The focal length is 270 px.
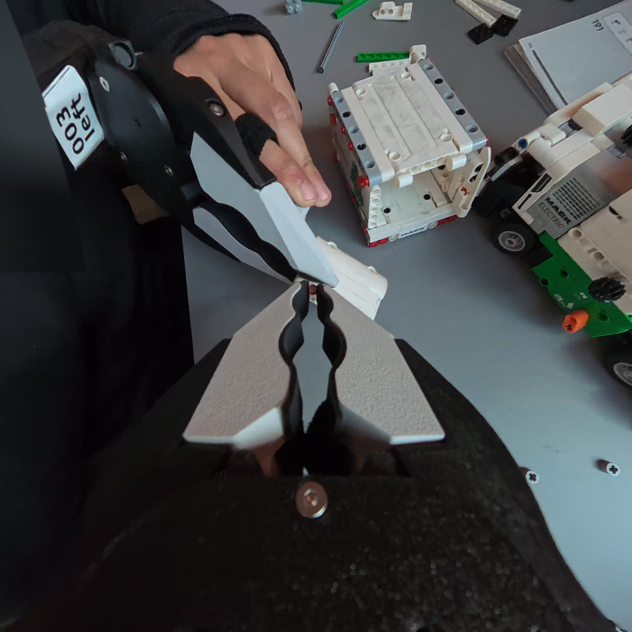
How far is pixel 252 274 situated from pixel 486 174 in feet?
0.61

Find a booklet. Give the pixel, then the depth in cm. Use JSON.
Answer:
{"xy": [574, 62], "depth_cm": 22.4}

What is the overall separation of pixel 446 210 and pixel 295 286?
14.5 cm

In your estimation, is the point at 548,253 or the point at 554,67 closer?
the point at 548,253

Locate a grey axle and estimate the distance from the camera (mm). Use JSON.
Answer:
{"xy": [330, 47], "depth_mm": 264}

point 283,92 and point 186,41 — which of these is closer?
point 186,41

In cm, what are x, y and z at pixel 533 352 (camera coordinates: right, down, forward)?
(15.3, 2.6, 18.7)

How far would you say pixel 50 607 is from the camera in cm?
4.1

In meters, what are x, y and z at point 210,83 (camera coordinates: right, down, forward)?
(-0.057, -0.125, 0.143)

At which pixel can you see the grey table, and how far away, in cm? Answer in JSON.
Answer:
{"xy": [444, 341], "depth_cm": 19.6}

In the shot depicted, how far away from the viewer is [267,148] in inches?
5.54

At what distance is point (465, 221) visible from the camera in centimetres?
21.4

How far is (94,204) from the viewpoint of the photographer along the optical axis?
26.2 centimetres

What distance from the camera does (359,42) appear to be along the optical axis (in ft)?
0.88

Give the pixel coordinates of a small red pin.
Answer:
(312, 288)

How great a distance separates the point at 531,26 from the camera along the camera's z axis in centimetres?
24.4

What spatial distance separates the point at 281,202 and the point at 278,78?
0.336 ft

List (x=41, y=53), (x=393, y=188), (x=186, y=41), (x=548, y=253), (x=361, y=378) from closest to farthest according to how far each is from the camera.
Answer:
(x=361, y=378), (x=41, y=53), (x=186, y=41), (x=548, y=253), (x=393, y=188)

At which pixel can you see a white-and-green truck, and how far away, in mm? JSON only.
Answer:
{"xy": [564, 205], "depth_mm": 146}

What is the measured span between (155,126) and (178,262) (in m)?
0.23

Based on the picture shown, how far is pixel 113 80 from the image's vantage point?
12.5cm

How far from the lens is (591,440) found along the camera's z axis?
0.17 meters
